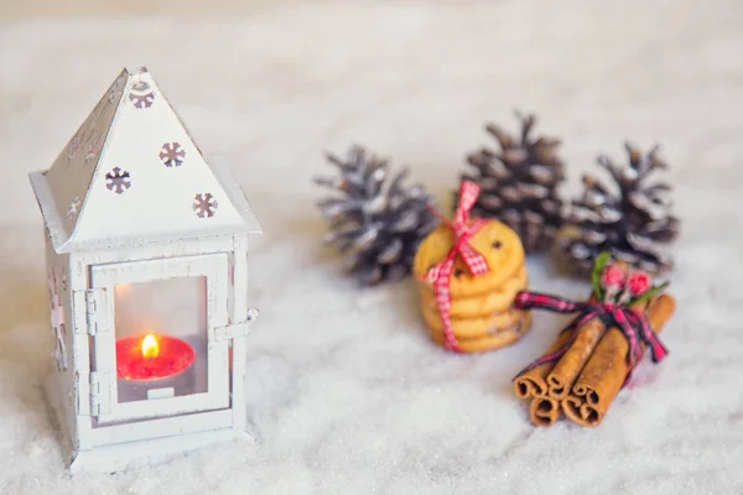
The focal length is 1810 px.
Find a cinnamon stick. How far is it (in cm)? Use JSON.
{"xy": [609, 369], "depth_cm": 74.7}
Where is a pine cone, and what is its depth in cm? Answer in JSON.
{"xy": [374, 217], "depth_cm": 83.2}
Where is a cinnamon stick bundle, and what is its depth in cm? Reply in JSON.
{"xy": [585, 370], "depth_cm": 74.9}
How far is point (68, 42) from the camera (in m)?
1.028
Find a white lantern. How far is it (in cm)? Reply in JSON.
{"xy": [143, 282], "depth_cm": 69.7}
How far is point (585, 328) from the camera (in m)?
0.767
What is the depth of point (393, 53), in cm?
105.6
